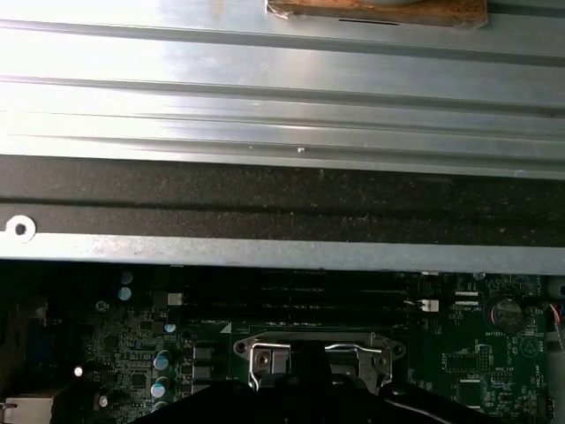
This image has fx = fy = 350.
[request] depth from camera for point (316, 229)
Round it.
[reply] The camera is 6 centimeters from point (316, 229).
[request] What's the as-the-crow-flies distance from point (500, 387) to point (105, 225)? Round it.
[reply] I'd say 25 centimeters.
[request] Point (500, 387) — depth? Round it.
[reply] Roughly 21 centimeters from the viewpoint.
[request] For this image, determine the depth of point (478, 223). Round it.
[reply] The depth is 7 centimeters.
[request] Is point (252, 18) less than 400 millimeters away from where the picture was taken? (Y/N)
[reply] Y.
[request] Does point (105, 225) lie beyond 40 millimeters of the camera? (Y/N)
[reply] Y.
